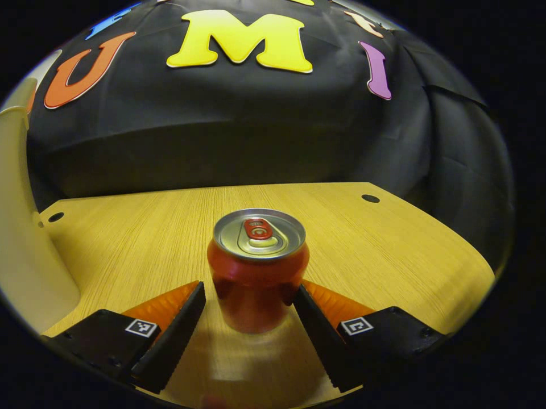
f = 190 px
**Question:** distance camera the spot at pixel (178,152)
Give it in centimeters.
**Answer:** Approx. 36.6 cm.

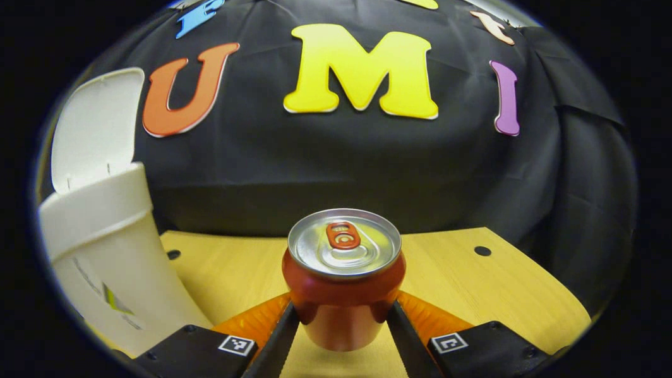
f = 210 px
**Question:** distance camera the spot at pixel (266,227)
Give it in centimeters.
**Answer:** Approx. 50.9 cm.

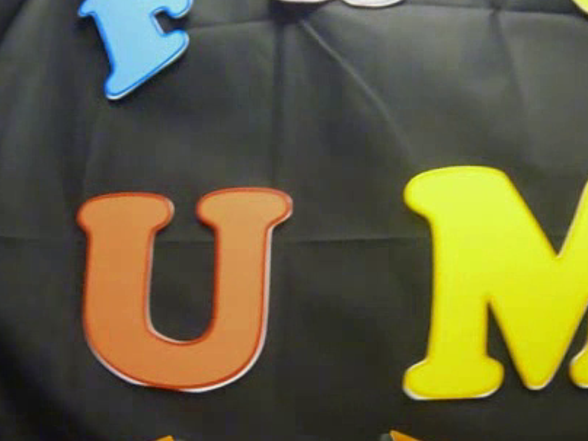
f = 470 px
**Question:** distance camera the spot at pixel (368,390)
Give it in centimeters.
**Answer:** Approx. 51.1 cm.

